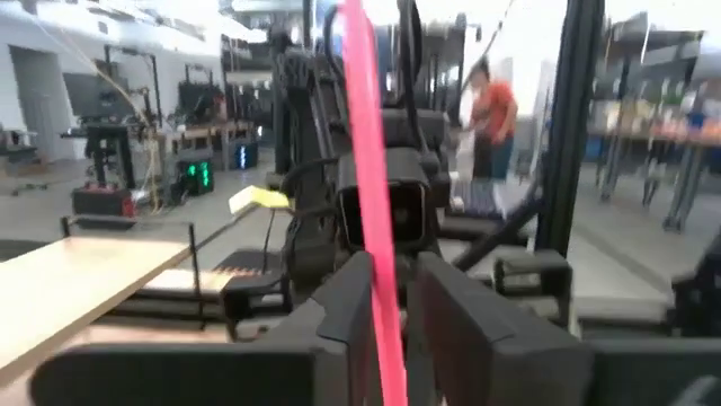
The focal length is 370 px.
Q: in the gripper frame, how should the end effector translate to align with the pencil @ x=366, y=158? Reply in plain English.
Pointing the fingers straight at the pencil @ x=366, y=158 calls for a shift of 9 millimetres to the left and 32 millimetres up.
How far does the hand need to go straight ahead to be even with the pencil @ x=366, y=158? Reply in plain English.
Along the gripper's pointing direction, the pencil @ x=366, y=158 lies ahead of the fingertips by 6 millimetres.
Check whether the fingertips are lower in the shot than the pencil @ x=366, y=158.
Yes.
